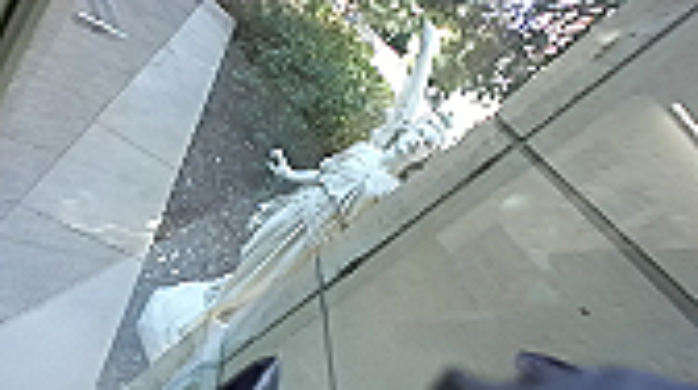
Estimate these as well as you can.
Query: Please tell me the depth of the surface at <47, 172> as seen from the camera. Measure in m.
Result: 1.324 meters.
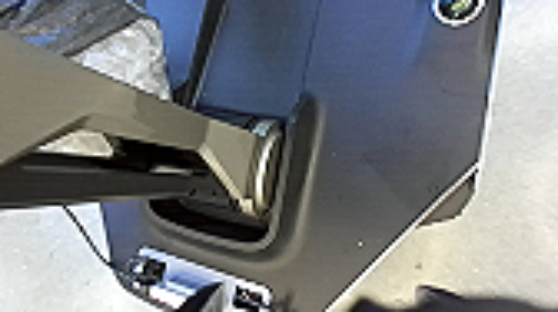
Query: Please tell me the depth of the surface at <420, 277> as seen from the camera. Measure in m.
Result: 0.613 meters.
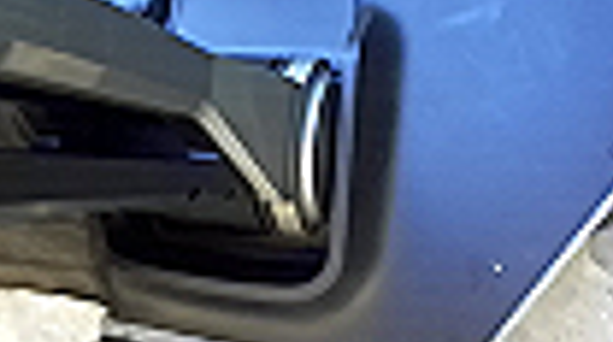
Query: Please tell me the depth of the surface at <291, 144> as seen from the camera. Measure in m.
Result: 0.312 meters.
